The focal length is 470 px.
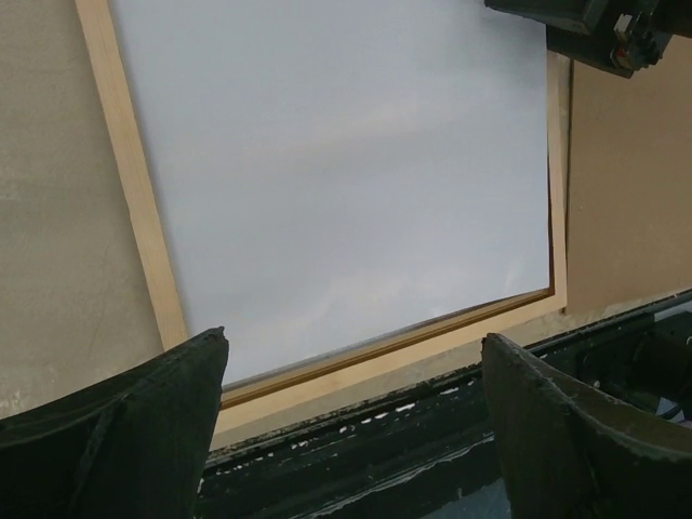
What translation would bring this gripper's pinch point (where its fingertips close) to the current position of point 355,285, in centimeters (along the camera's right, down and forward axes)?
(0.4, -0.6, 20.2)

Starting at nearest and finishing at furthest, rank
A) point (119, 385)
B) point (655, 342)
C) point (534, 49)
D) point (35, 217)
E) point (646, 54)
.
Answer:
point (119, 385) → point (35, 217) → point (646, 54) → point (534, 49) → point (655, 342)

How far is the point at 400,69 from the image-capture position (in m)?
0.338

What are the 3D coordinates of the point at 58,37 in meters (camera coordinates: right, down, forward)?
(-0.153, -0.119, 0.259)

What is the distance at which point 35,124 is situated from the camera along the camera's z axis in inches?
10.26

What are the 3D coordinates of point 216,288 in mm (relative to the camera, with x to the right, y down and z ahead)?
(-84, 19, 310)

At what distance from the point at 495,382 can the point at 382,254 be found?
232mm

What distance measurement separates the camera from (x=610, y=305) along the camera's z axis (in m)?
0.467

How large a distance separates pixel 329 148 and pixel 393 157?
51mm

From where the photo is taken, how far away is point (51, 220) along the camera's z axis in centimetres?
27.0

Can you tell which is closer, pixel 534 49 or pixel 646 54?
pixel 646 54

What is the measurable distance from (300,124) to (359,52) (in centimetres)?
6.8

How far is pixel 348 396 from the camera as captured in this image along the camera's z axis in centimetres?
36.4

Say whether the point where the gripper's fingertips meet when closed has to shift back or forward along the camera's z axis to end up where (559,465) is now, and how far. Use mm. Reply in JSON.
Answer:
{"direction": "back", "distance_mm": 65}

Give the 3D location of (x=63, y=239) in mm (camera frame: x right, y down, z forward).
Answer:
(-159, -11, 273)

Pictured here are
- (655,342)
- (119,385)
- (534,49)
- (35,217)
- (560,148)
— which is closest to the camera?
(119,385)

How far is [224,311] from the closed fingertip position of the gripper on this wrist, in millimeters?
186

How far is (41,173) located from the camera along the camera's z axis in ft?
0.869

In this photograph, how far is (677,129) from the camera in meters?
0.471

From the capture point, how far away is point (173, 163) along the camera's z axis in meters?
0.290

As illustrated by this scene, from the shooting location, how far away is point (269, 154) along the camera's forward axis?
311 millimetres

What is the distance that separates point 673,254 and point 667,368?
13.4 cm

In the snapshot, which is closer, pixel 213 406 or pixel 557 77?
pixel 213 406

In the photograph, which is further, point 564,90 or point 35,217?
point 564,90

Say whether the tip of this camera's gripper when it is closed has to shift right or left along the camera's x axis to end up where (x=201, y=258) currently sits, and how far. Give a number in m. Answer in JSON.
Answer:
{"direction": "left", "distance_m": 0.095}

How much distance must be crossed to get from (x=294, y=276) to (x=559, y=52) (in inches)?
10.75

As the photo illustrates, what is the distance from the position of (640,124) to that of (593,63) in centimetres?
15.9
